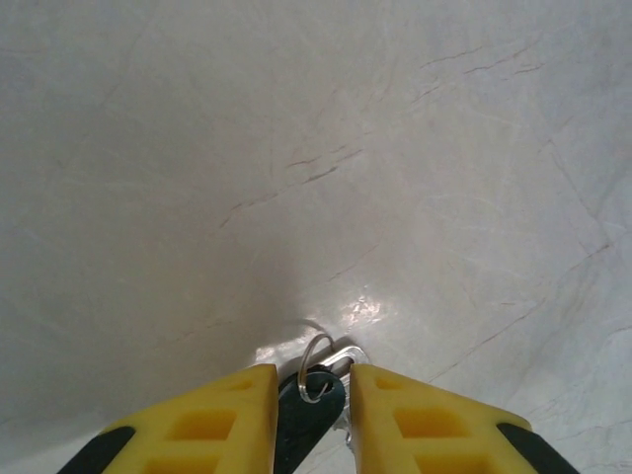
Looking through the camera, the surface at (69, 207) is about 76 millimetres away.
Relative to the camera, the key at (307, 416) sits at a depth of 108 millimetres.
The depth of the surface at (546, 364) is 154 millimetres.
